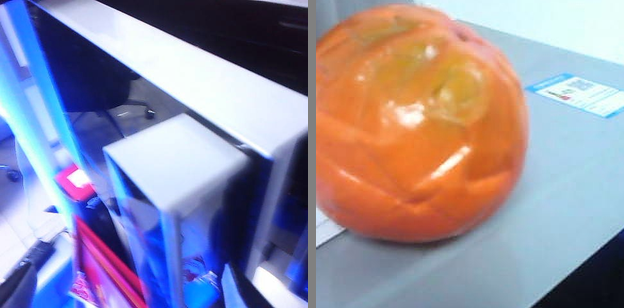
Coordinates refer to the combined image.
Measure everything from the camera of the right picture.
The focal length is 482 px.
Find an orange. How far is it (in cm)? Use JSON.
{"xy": [407, 121], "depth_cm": 13.3}
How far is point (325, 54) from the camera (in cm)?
13.5
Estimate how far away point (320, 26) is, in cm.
63.7
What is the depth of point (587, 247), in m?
0.173
